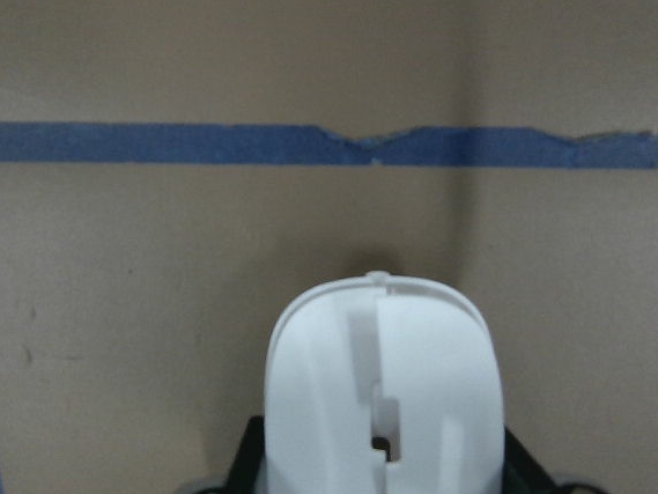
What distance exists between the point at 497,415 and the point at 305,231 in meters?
0.067

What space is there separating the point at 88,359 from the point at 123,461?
0.035 meters

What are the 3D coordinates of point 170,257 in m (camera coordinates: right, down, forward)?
(-0.043, 0.003, 0.145)

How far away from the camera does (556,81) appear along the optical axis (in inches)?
5.17

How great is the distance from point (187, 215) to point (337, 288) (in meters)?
0.045

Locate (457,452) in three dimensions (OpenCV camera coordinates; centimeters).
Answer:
(3.2, 5.1, 13.2)

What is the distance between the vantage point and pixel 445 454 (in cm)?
13.2

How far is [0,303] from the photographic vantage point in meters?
0.150

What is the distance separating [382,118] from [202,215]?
0.053m

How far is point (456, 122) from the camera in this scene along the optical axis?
0.134 metres

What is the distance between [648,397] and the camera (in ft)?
0.515

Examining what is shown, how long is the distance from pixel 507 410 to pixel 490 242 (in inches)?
2.07

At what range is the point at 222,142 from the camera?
0.447ft

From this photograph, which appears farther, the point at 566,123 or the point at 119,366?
the point at 119,366

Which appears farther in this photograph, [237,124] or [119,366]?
[119,366]

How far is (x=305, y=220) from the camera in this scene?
0.466 feet

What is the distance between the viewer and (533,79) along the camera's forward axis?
131 millimetres

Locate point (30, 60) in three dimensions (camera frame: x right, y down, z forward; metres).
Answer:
(-0.072, -0.045, 0.131)

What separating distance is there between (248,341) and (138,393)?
0.121 ft

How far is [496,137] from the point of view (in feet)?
0.444

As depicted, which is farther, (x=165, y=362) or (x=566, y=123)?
(x=165, y=362)
